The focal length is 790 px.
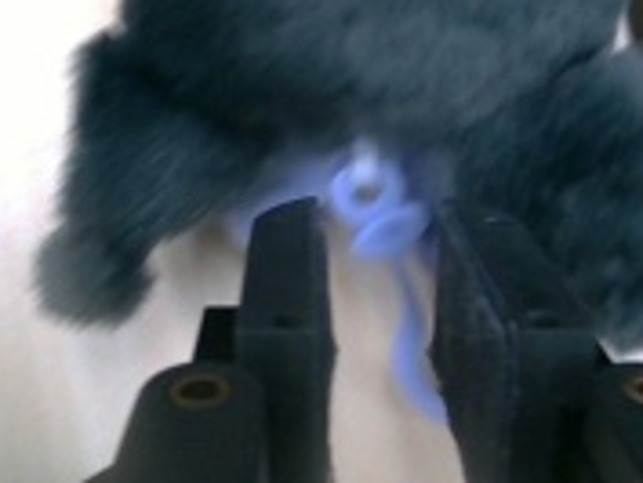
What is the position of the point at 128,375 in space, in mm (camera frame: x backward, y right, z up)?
(-145, -35, -25)

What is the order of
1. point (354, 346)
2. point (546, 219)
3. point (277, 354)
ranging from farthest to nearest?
point (354, 346)
point (546, 219)
point (277, 354)

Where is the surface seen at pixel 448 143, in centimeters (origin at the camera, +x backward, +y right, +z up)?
(-9.6, 1.6, 1.2)

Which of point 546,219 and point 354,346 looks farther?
point 354,346

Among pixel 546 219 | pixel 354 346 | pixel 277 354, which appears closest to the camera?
pixel 277 354

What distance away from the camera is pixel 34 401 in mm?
147

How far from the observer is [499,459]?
0.076 metres

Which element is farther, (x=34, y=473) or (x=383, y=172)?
(x=34, y=473)

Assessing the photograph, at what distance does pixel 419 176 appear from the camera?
0.102 m

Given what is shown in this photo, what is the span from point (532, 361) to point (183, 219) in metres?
0.063

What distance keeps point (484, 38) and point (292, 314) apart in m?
0.052

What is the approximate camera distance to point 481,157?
0.316ft

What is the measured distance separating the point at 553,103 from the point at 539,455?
5.6 cm

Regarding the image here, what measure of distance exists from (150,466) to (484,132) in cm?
5.6

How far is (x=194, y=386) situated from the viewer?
0.072 metres

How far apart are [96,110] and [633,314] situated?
0.081 m

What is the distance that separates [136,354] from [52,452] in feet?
0.080

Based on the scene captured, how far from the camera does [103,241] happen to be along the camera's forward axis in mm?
119

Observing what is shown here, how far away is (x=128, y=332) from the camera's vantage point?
14.5 cm

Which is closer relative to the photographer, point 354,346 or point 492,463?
point 492,463

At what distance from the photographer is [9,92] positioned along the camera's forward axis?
0.479 ft

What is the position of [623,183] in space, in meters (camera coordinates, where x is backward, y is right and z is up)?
(-0.112, 0.043, 0.008)

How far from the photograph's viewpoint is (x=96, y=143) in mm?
118
